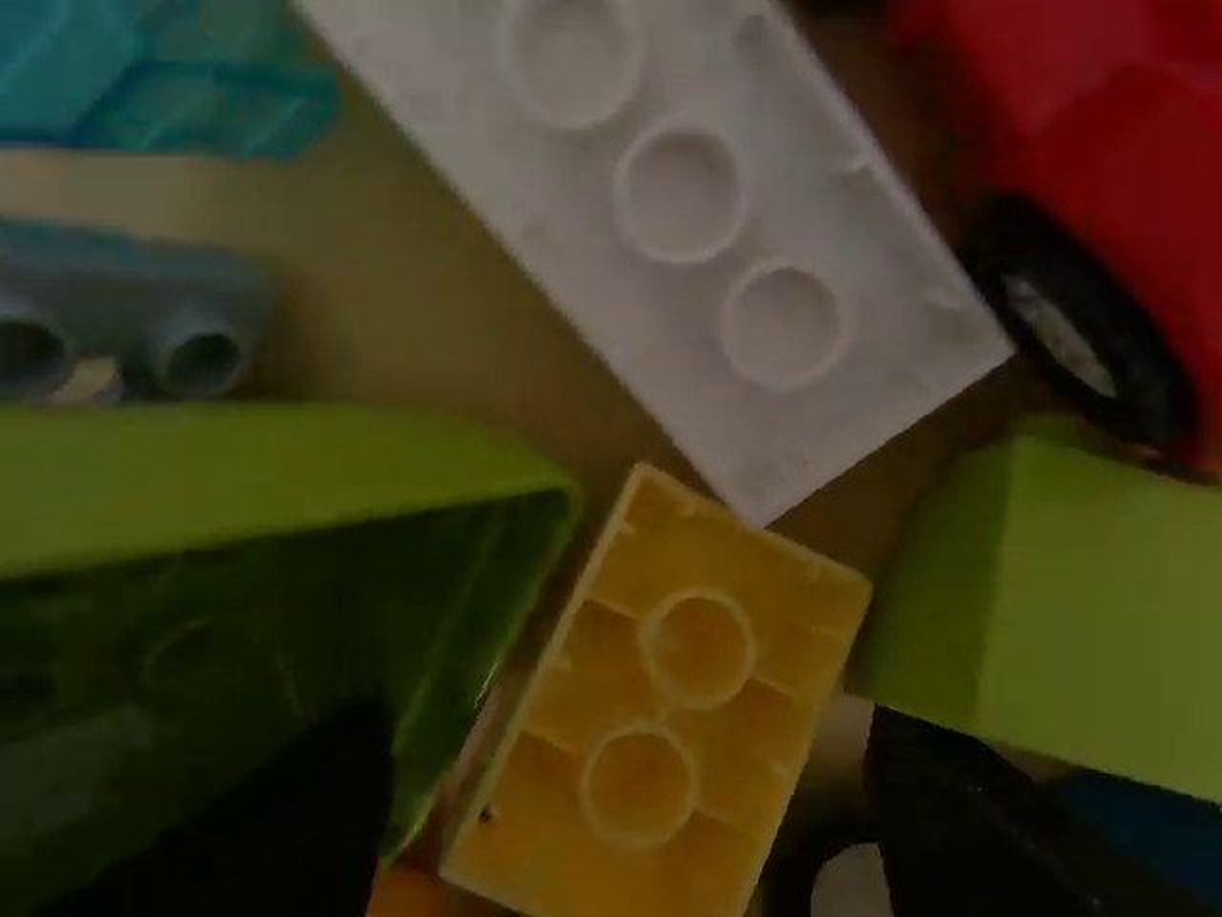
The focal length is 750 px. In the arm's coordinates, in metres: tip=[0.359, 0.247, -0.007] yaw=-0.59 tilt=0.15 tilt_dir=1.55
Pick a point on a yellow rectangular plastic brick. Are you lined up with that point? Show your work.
Yellow rectangular plastic brick: at (697, 648)
Going straight down, the gripper lands at: (631, 736)
Gap right in the image ≈ 0.009 m
Gap up in the image ≈ 0.012 m
Image right, in the arm's axes = (cos(yaw), sin(yaw)) = (cos(-0.59), sin(-0.59)) = (0.831, -0.556)
Image up, in the arm's axes = (-sin(yaw), cos(yaw)) = (0.556, 0.831)
Move = gap right · image right + gap up · image up = 0.009 · (0.831, -0.556) + 0.012 · (0.556, 0.831) = (0.014, 0.005) m
Goal = tip + move = (0.359, 0.247) + (0.014, 0.005) = (0.373, 0.252) m
Length of the move = √(0.014² + 0.005²) = 0.015 m
Lined up (within 0.02 m)? 0.015 < 0.02, so yes
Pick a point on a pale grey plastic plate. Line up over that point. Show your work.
Pale grey plastic plate: at (755, 289)
Going straight down, the gripper lands at: (631, 736)
Gap right in the image ≈ 0.013 m
Gap up in the image ≈ 0.056 m
Image right, in the arm's axes = (cos(yaw), sin(yaw)) = (cos(-0.59), sin(-0.59)) = (0.831, -0.556)
Image up, in the arm's axes = (-sin(yaw), cos(yaw)) = (0.556, 0.831)
Move = gap right · image right + gap up · image up = 0.013 · (0.831, -0.556) + 0.056 · (0.556, 0.831) = (0.042, 0.039) m
Goal = tip + move = (0.359, 0.247) + (0.042, 0.039) = (0.401, 0.286) m
Length of the move = √(0.042² + 0.039²) = 0.057 m
Lined up to begin with (within 0.02 m)? 0.057 ≥ 0.02, so no
